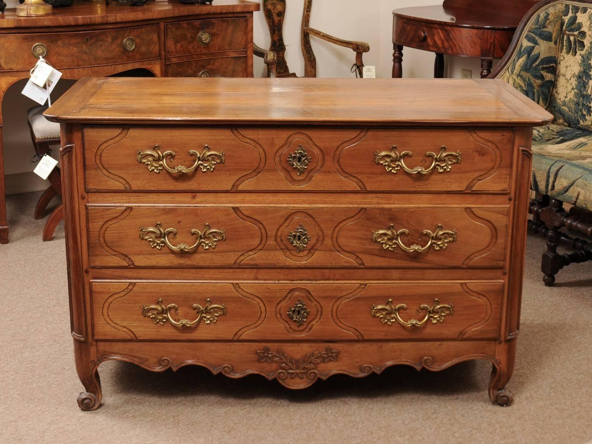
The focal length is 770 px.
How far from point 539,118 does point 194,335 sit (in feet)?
3.42

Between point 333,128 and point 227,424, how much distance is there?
2.77ft

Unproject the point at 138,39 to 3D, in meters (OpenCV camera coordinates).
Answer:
(-0.68, -0.79, 3.34)

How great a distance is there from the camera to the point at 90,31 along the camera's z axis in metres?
3.20

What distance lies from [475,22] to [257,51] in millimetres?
1352

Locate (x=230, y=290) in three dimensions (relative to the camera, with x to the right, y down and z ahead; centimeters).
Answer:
(-17, 18, 201)

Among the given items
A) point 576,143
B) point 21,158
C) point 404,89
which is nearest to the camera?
point 404,89

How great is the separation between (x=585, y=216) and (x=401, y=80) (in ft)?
3.54

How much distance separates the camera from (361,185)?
195 centimetres

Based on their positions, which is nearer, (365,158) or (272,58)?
(365,158)

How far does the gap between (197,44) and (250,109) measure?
1.68 m

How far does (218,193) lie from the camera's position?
196cm

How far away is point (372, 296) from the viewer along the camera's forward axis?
2016 millimetres

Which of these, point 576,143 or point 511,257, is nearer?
point 511,257

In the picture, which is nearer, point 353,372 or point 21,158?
point 353,372

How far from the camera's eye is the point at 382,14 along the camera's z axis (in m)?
5.28

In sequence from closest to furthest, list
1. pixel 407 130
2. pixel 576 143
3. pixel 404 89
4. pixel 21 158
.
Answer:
pixel 407 130 < pixel 404 89 < pixel 576 143 < pixel 21 158

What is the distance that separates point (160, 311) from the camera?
2.02 metres

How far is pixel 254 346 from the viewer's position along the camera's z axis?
2.07 metres

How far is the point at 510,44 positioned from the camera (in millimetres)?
3390

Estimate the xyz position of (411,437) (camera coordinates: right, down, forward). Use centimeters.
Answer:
(30, 56, 201)

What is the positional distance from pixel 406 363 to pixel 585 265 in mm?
1424

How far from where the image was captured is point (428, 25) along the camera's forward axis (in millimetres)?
3664
